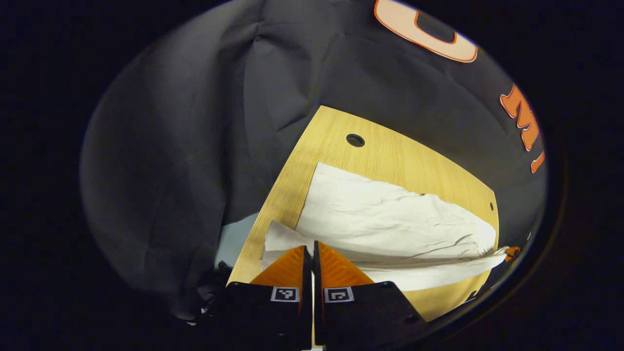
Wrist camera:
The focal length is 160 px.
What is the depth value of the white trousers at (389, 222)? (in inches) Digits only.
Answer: 12.3
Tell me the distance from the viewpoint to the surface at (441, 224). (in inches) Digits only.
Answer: 12.6
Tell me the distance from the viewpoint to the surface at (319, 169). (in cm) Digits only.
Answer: 36.6
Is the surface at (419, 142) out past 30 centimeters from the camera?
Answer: yes
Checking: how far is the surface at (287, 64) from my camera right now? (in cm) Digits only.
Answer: 30.8
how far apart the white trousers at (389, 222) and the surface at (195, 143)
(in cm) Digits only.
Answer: 55.5
